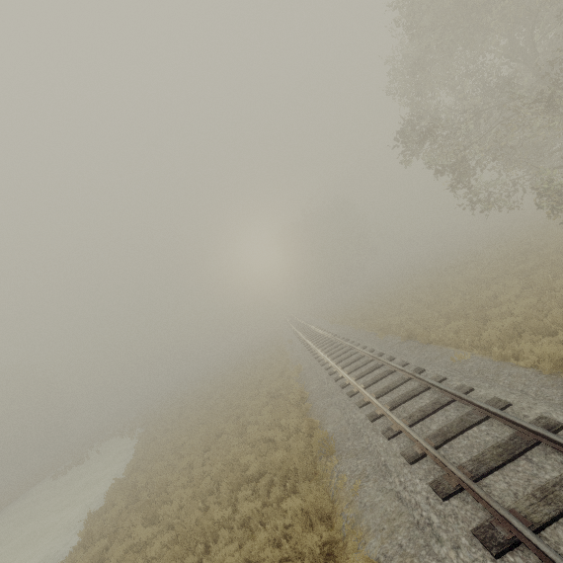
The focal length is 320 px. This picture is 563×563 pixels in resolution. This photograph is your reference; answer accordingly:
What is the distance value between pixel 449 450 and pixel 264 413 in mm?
10813

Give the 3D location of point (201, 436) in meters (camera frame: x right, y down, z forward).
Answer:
(-4.63, 8.81, 18.22)

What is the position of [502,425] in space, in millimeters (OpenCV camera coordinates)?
(4340, 2825, 6541)

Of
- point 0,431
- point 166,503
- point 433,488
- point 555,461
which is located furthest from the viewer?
point 0,431

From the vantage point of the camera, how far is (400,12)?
1640 centimetres

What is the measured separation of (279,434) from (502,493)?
838 centimetres

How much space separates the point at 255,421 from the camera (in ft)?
52.8

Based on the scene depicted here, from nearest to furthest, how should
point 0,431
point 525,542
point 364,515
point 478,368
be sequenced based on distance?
point 525,542 → point 364,515 → point 478,368 → point 0,431

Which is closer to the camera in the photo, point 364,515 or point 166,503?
point 364,515

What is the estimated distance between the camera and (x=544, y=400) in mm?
6808

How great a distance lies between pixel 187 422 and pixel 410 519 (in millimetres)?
21368

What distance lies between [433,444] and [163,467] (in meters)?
14.5

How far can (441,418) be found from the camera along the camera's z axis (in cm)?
777

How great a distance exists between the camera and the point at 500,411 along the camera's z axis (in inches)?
259

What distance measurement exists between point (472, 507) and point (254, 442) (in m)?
9.59

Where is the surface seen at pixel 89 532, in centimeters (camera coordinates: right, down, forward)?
(-746, 972, 1231)

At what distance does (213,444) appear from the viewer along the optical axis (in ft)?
47.6

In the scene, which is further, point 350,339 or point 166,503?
point 350,339

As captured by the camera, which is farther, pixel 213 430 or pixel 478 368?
pixel 213 430

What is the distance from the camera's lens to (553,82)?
13875mm

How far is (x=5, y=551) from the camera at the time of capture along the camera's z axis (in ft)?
63.5
